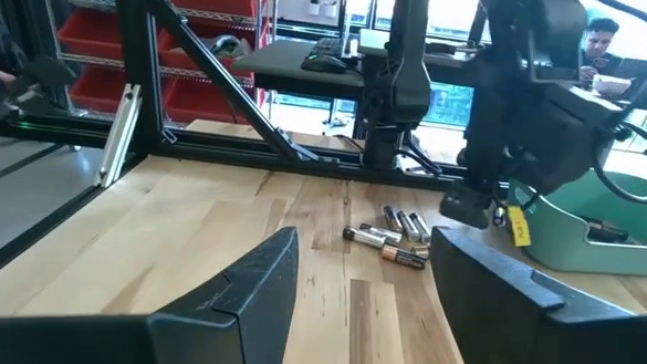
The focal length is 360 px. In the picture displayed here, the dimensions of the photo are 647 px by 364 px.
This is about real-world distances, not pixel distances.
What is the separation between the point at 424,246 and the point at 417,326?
0.121 m

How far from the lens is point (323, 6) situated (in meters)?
2.527

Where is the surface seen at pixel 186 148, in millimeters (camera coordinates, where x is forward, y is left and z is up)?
(555, 210, 51)

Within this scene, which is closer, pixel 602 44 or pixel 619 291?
pixel 619 291

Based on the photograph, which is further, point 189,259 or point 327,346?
point 189,259

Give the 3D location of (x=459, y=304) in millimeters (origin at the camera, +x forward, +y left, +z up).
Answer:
(85, -33, -30)

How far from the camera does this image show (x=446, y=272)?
9.2cm

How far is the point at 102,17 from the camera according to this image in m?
2.081

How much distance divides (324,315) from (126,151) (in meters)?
0.360

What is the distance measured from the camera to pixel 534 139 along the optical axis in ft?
1.030

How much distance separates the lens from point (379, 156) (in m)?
0.545

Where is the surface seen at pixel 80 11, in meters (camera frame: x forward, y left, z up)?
(2.075, 1.398, 0.979)

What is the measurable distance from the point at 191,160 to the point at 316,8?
2312 millimetres

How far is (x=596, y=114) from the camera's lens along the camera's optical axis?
27.3 cm

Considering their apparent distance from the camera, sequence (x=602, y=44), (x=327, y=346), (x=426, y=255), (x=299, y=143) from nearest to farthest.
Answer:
(x=327, y=346) < (x=426, y=255) < (x=299, y=143) < (x=602, y=44)

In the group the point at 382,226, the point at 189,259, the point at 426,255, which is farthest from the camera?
the point at 382,226

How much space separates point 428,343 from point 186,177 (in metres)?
0.380

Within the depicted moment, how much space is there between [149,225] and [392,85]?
1.125 ft

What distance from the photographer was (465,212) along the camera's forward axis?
1.255ft

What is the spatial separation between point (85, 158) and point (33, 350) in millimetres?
596

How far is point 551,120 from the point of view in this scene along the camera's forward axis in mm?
298

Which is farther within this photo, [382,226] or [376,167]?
[376,167]

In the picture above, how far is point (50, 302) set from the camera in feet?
0.984
